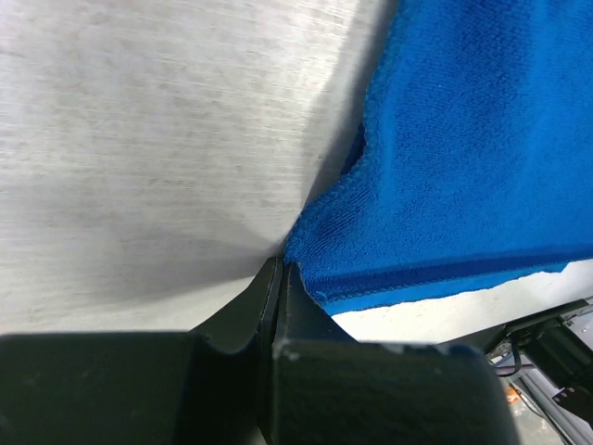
Query: Say the depth of the spot at pixel (181,258). In meters, please.
Result: 0.127
Query: At what distance from the camera does the spot at pixel (353,153) appear (meters)?
Result: 0.127
Query: Does the spot at pixel (24,240) appear closer to the camera than the spot at pixel (14,23) in this picture?
Result: nope
